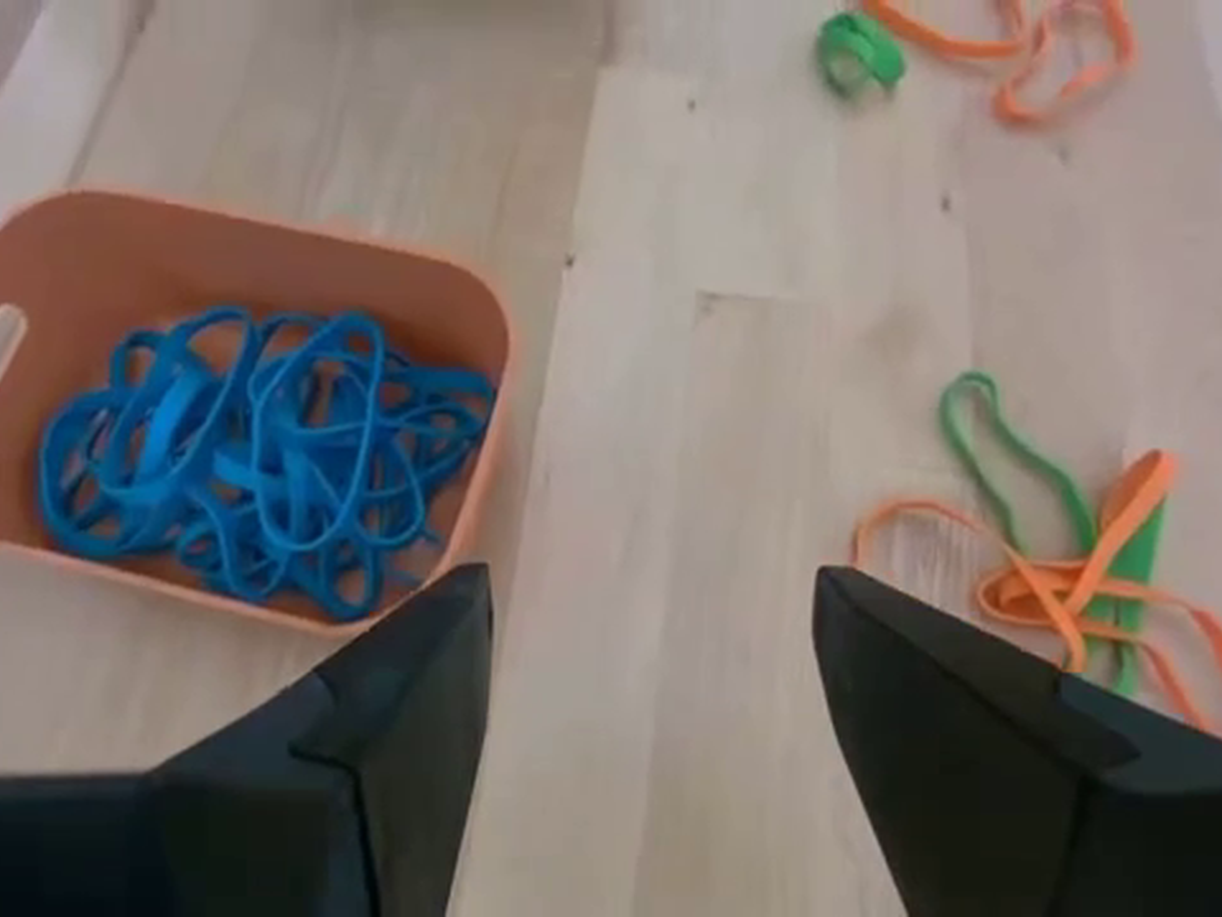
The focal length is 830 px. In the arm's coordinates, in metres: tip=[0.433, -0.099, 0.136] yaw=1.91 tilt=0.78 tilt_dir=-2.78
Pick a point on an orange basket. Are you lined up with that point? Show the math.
Orange basket: pixel (100, 266)
Where the gripper would land if lowered vertically: (618, 726)
Gap right in the picture ≈ -0.157 m
Gap up in the picture ≈ 0.128 m
Picture right, in the arm's axes = (cos(yaw), sin(yaw)) = (cos(1.91), sin(1.91)) = (-0.333, 0.943)
Picture up, in the arm's axes = (-sin(yaw), cos(yaw)) = (-0.943, -0.333)
Move = gap right × picture right + gap up × picture up = -0.157 × (-0.333, 0.943) + 0.128 × (-0.943, -0.333) = (-0.068, -0.191) m
Goal = tip + move = (0.433, -0.099) + (-0.068, -0.191) = (0.365, -0.290) m
Length of the move = √((-0.068)² + (-0.191)²) = 0.203 m
Lined up (within 0.02 m)? 0.203 ≥ 0.02, so no
